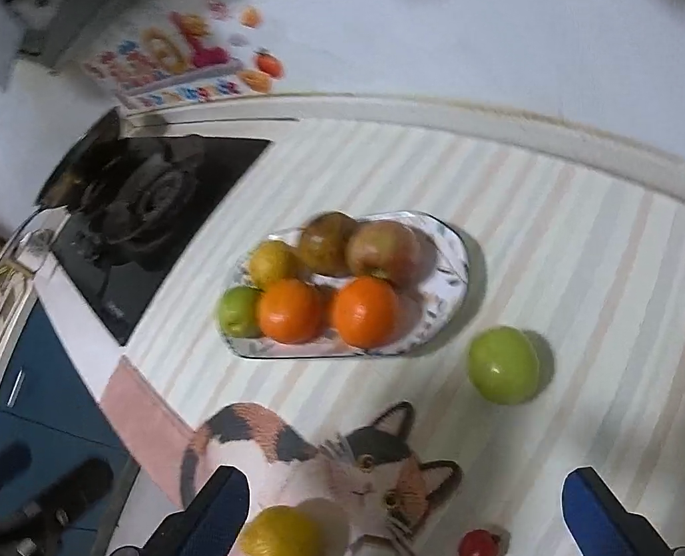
What's the z-distance of the surface at (254,457) from the camera?
Options: 63 centimetres | 38 centimetres | 23 centimetres | 13 centimetres
Answer: 38 centimetres
Distance of the surface at (150,169) from the lens?
Options: 75 centimetres | 38 centimetres | 19 centimetres | 9 centimetres
Answer: 75 centimetres
What's the distance from my viewpoint to the surface at (377,536)?
Options: 53 centimetres | 96 centimetres | 29 centimetres
Answer: 29 centimetres
How far away from the viewer does the surface at (579,306) sit?
Options: 70 centimetres | 32 centimetres
Answer: 32 centimetres
Which of these is closer to the viewer: the surface at (429,541) or the surface at (91,412)?
Options: the surface at (91,412) | the surface at (429,541)
Answer: the surface at (429,541)
Estimate how far the surface at (377,536) lies from the surface at (254,457) in the physical scene.
Options: 32 centimetres | 15 centimetres | 68 centimetres
Answer: 15 centimetres
Tell me how far into the scene the surface at (619,404) sits, measured from the camera.
Options: 55 centimetres | 26 centimetres
Answer: 26 centimetres
